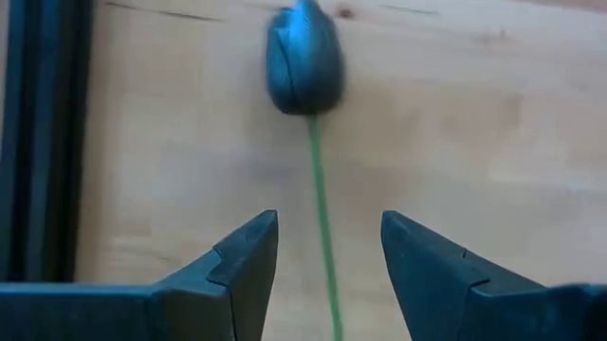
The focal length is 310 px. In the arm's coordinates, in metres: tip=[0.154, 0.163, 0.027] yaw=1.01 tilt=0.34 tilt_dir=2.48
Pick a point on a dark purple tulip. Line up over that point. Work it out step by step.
Dark purple tulip: at (303, 61)
Where the gripper would land: (322, 208)
Gap right in the picture ≈ -0.010 m
Gap up in the picture ≈ 0.070 m
Picture right, in the arm's axes = (cos(yaw), sin(yaw)) = (cos(1.01), sin(1.01)) = (0.532, 0.847)
Picture up, in the arm's axes = (-sin(yaw), cos(yaw)) = (-0.847, 0.532)
Move = gap right × picture right + gap up × picture up = -0.010 × (0.532, 0.847) + 0.070 × (-0.847, 0.532) = (-0.065, 0.029) m
New position = tip + move = (0.154, 0.163) + (-0.065, 0.029) = (0.089, 0.192) m
Distance to move = √((-0.065)² + 0.029²) = 0.071 m
Lined up already (within 0.02 m)? 0.071 ≥ 0.02, so no
